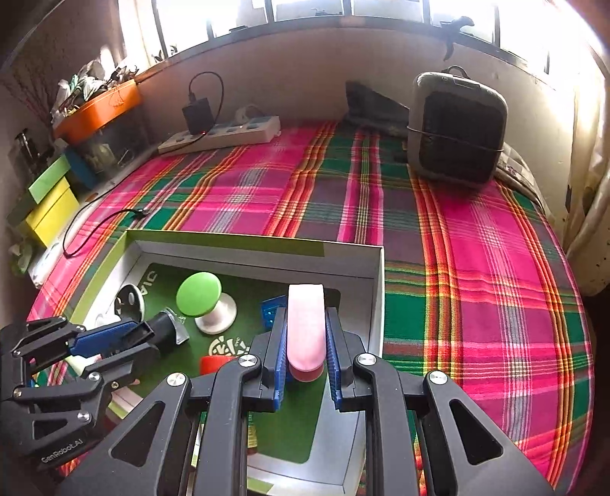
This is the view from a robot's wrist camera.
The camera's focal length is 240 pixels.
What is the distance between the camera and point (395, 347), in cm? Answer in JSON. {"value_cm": 13.5}
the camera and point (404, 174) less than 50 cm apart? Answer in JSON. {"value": true}
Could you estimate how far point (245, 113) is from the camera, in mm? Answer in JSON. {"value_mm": 368}
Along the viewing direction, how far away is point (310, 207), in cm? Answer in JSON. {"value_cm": 22.9}
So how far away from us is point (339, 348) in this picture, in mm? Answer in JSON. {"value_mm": 88}
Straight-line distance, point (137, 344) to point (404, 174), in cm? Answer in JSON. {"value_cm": 31.5}
